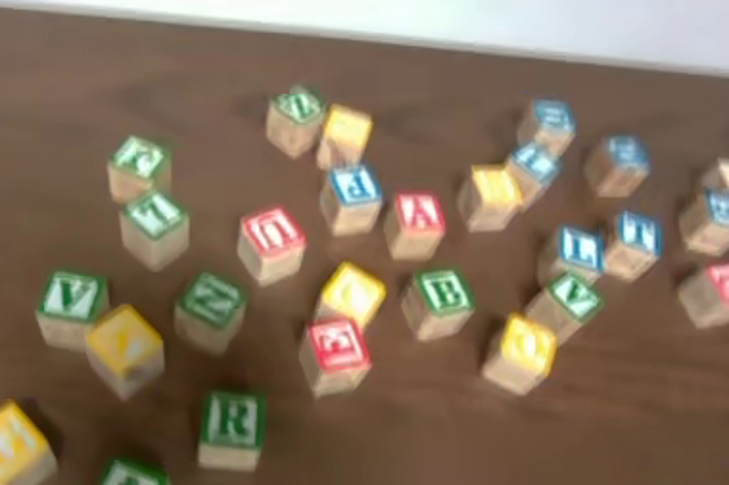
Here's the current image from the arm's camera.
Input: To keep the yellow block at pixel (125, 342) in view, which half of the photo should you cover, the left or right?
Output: Right.
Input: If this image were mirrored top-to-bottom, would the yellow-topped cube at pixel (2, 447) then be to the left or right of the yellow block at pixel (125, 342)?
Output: Left.
